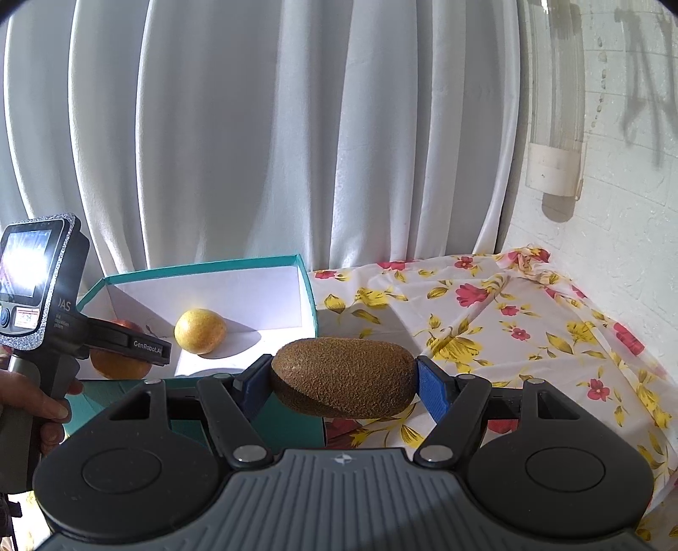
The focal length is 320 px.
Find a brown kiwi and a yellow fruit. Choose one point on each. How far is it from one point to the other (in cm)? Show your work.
Brown kiwi: at (326, 375), depth ≈ 11.9 cm
Yellow fruit: at (198, 329), depth ≈ 35.9 cm
Gap across the image ≈ 17.2 cm
Depth gap = 35.9 - 11.9 = 24.0 cm
Distance = √(gap across the image² + depth gap²) = √(17.2² + 24.0²) = 29.5 cm
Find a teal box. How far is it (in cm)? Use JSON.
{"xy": [262, 297], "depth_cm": 40.8}
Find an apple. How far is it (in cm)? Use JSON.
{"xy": [114, 366], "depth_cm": 21.4}
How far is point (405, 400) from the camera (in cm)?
12.1
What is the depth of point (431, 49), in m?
0.42
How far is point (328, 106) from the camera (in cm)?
46.6
